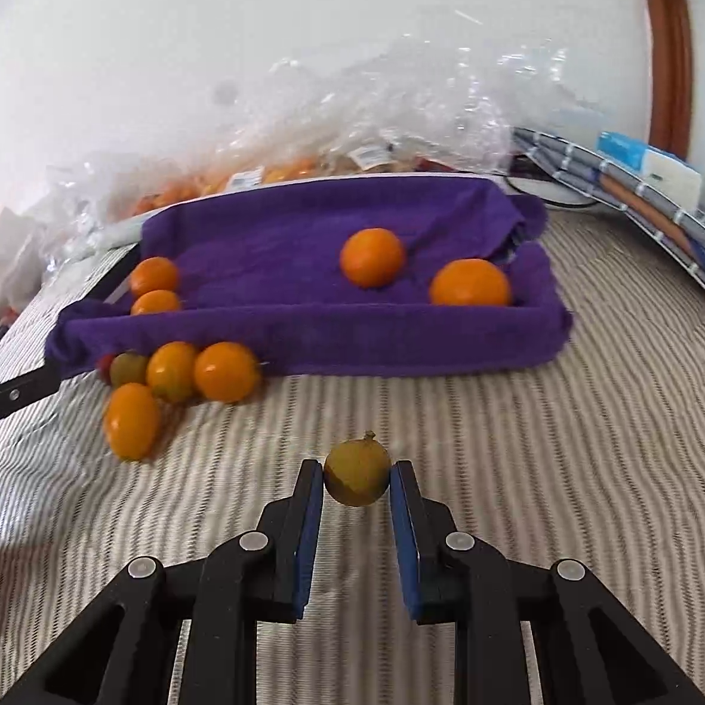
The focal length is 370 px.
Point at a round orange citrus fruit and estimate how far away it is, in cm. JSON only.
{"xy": [228, 368], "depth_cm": 17.3}
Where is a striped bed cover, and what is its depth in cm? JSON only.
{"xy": [665, 455], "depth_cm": 13.1}
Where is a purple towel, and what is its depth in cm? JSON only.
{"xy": [258, 255], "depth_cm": 28.7}
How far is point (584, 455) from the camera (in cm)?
14.2
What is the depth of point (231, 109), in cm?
38.6
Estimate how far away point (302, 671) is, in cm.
9.8
